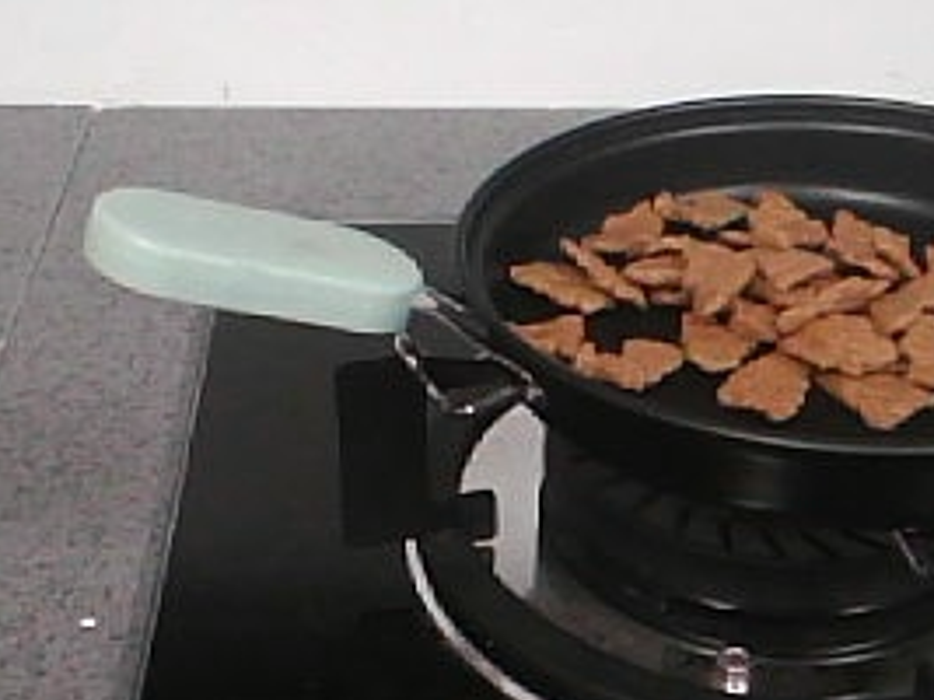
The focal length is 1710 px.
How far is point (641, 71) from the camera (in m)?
0.65
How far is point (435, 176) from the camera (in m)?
0.61
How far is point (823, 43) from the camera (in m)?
0.65
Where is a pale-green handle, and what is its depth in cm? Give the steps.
Pixel: (169, 246)
Edges: (90, 230), (420, 293)
Size in pixels = sqrt((420 - 90)**2 + (293 - 230)**2) = 336 px
Actual size ~ 6.3 cm
Depth = focal length * actual size / size in pixels = 1710 * 6.3 / 336 = 32.1 cm
